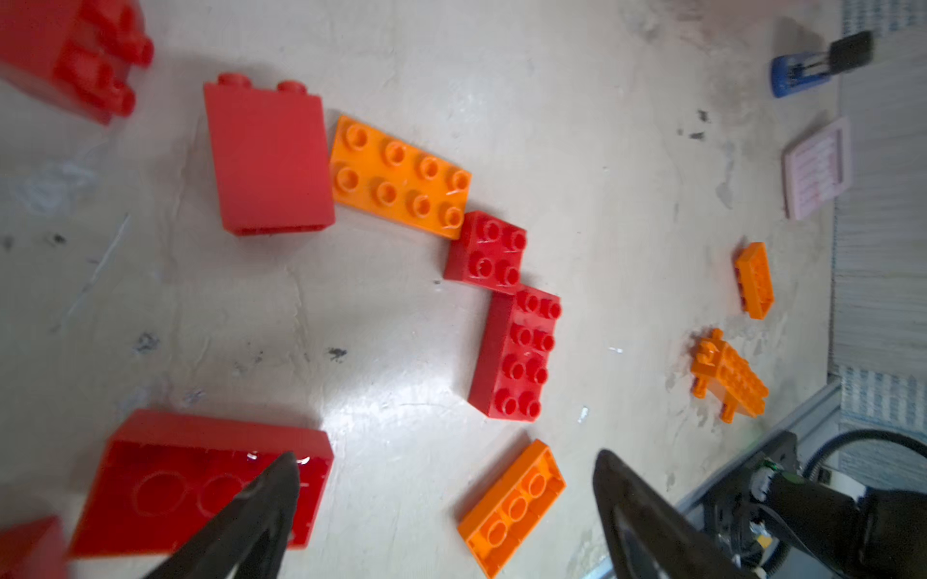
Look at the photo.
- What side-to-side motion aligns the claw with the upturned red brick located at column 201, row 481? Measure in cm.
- 7.6 centimeters to the left
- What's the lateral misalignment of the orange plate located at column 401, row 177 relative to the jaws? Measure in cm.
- 1.7 centimeters to the left
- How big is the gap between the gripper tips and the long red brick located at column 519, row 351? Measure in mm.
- 83 millimeters
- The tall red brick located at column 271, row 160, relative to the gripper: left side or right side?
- left
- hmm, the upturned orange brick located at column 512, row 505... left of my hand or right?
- right
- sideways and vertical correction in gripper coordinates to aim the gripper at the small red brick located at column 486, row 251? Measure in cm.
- 2.1 centimeters to the right / 3.0 centimeters up
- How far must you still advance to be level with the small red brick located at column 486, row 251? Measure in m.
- 0.081 meters
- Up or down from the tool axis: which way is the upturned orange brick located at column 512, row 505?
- down
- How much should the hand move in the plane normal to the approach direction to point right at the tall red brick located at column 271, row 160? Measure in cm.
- 5.1 centimeters to the left / 7.3 centimeters up
